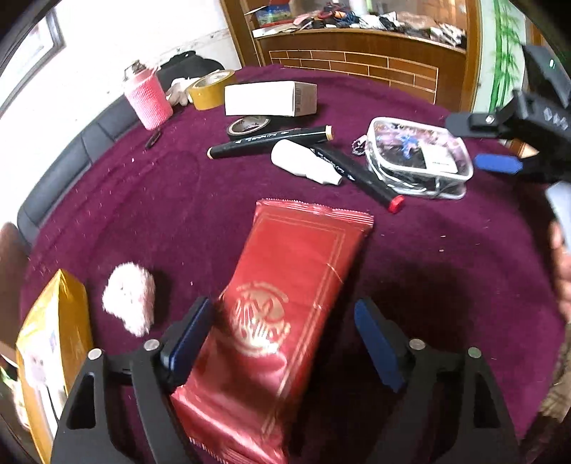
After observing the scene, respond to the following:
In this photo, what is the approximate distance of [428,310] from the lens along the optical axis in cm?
11.0

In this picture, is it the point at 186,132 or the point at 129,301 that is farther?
the point at 186,132

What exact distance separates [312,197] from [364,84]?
290mm

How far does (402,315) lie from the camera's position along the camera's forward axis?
11.3cm

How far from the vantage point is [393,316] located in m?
0.115

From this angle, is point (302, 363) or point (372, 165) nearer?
point (302, 363)

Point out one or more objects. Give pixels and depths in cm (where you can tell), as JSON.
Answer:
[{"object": "pink-sleeved bottle", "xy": [148, 97], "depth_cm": 33.2}, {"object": "yellow-rimmed tray", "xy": [53, 321]}, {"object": "pink fluffy ball", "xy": [130, 299], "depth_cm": 12.6}, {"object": "red foil packet", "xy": [293, 303], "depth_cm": 10.7}, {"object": "white box", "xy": [268, 97], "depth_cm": 21.5}, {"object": "white bottle", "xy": [303, 162], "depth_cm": 17.8}]

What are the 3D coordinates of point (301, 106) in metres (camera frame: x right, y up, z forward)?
(0.020, 0.159, 0.225)

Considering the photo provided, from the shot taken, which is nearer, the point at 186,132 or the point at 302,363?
the point at 302,363

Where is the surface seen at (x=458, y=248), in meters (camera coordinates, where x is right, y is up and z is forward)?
(0.129, -0.006, 0.125)

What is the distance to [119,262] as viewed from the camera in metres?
0.188

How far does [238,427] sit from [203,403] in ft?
0.073

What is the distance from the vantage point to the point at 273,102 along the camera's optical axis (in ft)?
0.711

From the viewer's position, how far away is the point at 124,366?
5.5cm

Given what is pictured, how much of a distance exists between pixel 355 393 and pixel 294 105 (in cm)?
26.3

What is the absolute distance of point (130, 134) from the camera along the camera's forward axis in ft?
1.434

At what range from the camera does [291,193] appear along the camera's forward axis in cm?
18.6

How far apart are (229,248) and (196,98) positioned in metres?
0.378
